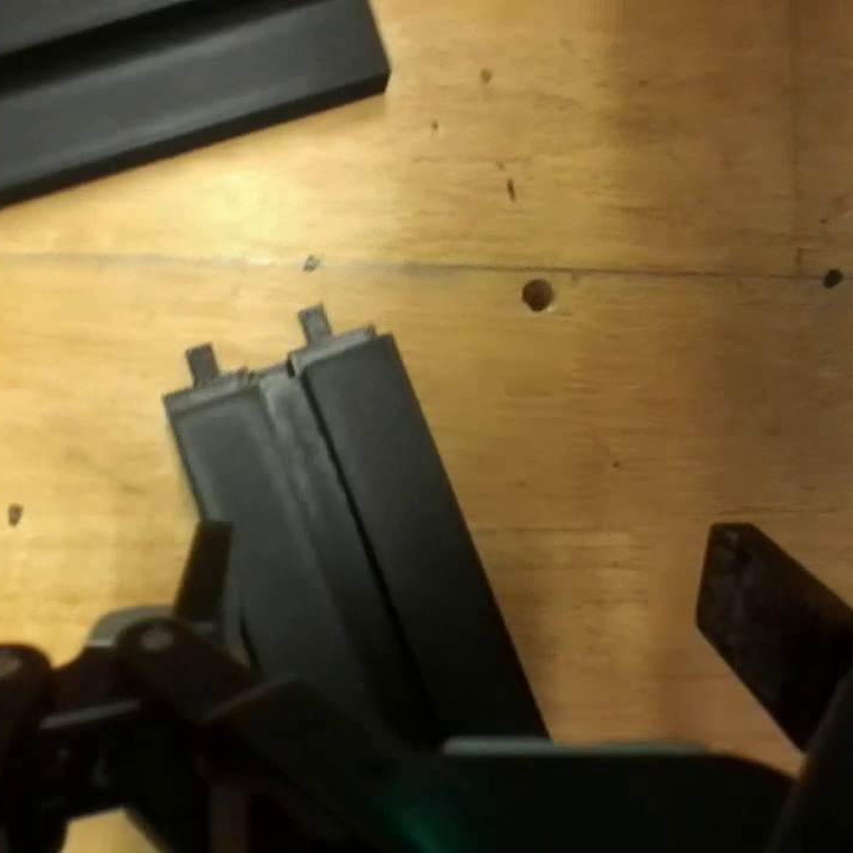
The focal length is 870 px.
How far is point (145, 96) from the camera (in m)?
0.25
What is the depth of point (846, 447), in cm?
25.9
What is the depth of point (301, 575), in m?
0.23
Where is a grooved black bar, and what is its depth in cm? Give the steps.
Location: (378, 434)
Opposite edges: (379, 567), (468, 532)
Apparent size = sqrt((468 - 379)^2 + (567 - 532)^2) = 96 px
Real size: about 2.6 cm
Distance from the camera = focal length * real size / apparent size = 870 * 2.6 / 96 = 23.6 cm
